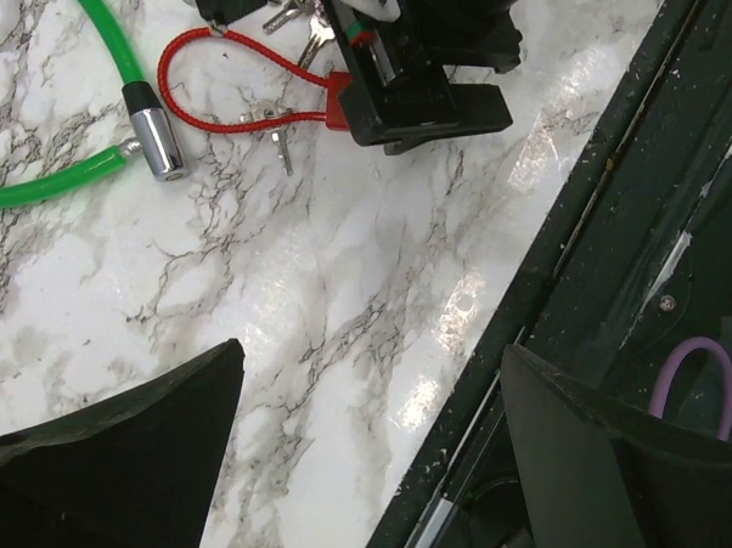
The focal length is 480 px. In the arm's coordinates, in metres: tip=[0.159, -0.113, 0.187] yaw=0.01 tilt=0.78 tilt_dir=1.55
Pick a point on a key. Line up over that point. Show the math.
Key: at (314, 45)
Spot straight below the gripper: (378, 301)
Gap right in the picture ≈ -0.038 m
Gap up in the picture ≈ 0.164 m
Picture right, in the arm's axes = (cos(yaw), sin(yaw)) = (cos(0.01), sin(0.01)) = (1.000, 0.010)
Picture up, in the arm's axes = (-sin(yaw), cos(yaw)) = (-0.010, 1.000)
Move = gap right * picture right + gap up * picture up = -0.038 * (1.000, 0.010) + 0.164 * (-0.010, 1.000) = (-0.040, 0.164) m
Goal = tip + move = (0.159, -0.113) + (-0.040, 0.164) = (0.119, 0.051) m
Length of the move = sqrt((-0.040)^2 + 0.164^2) = 0.169 m
Already lined up (within 0.02 m)? 0.169 >= 0.02, so no
